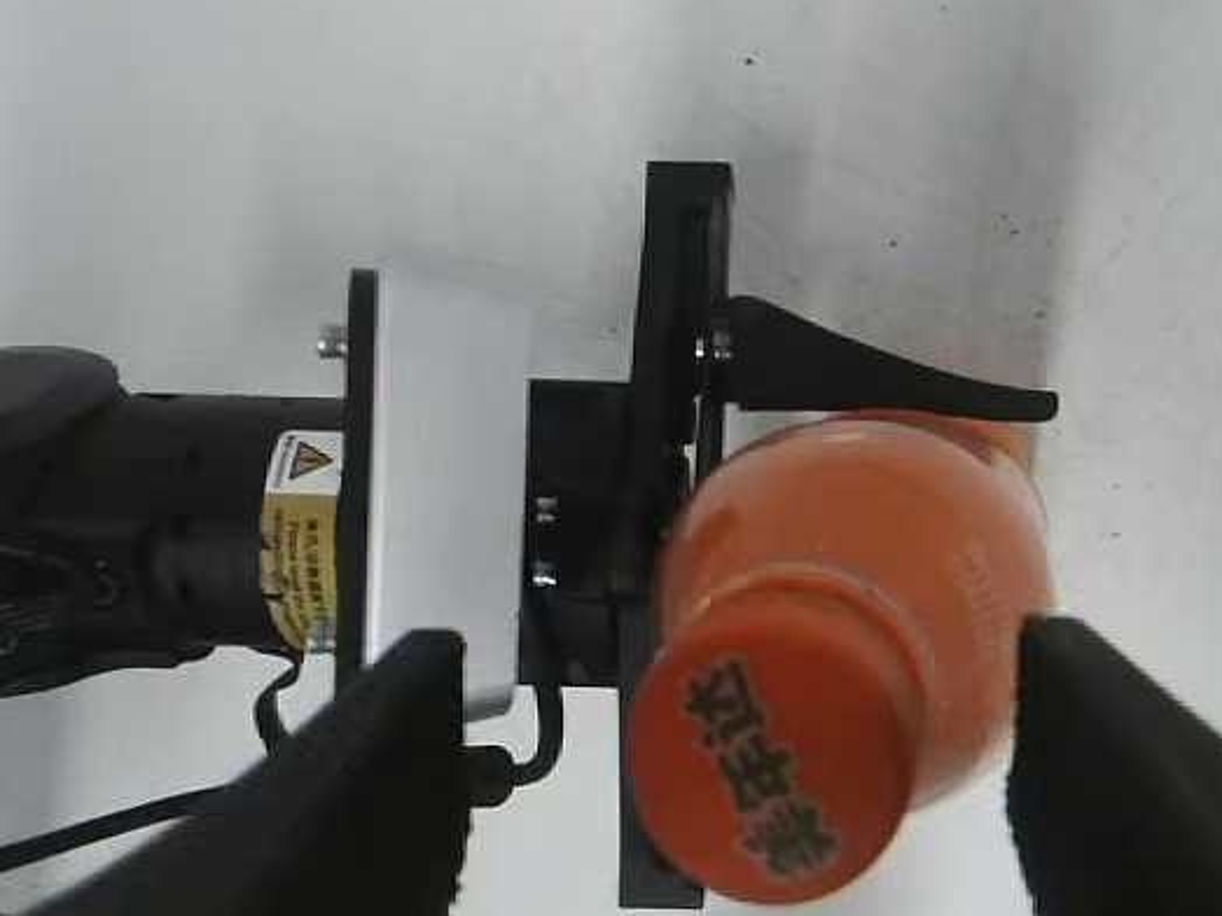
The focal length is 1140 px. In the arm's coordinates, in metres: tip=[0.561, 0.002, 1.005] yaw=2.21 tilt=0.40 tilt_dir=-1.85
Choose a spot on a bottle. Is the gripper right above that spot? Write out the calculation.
Bottle: pixel (853, 571)
Spot straight below the gripper: (741, 712)
Offset right in the image ≈ 0.010 m
Offset up in the image ≈ 0.012 m
Image right, in the arm's axes = (cos(yaw), sin(yaw)) = (cos(2.21), sin(2.21)) = (-0.597, 0.803)
Image up, in the arm's axes = (-sin(yaw), cos(yaw)) = (-0.803, -0.597)
Move = offset right × image right + offset up × image up = 0.010 × (-0.597, 0.803) + 0.012 × (-0.803, -0.597) = (-0.016, 0.001) m
Goal = tip + move = (0.561, 0.002) + (-0.016, 0.001) = (0.545, 0.003) m
Distance to move = √((-0.016)² + 0.001²) = 0.016 m
Lined up (within 0.02 m)? 0.016 < 0.02, so yes
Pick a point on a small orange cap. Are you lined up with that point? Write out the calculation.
Small orange cap: pixel (776, 711)
Spot straight below the gripper: (741, 712)
Offset right in the image ≈ 0.007 m
Offset up in the image ≈ 0.005 m
Image right, in the arm's axes = (cos(yaw), sin(yaw)) = (cos(2.21), sin(2.21)) = (-0.597, 0.803)
Image up, in the arm's axes = (-sin(yaw), cos(yaw)) = (-0.803, -0.597)
Move = offset right × image right + offset up × image up = 0.007 × (-0.597, 0.803) + 0.005 × (-0.803, -0.597) = (-0.008, 0.003) m
Goal = tip + move = (0.561, 0.002) + (-0.008, 0.003) = (0.553, 0.005) m
Distance to move = √((-0.008)² + 0.003²) = 0.009 m
Lined up (within 0.02 m)? 0.009 < 0.02, so yes
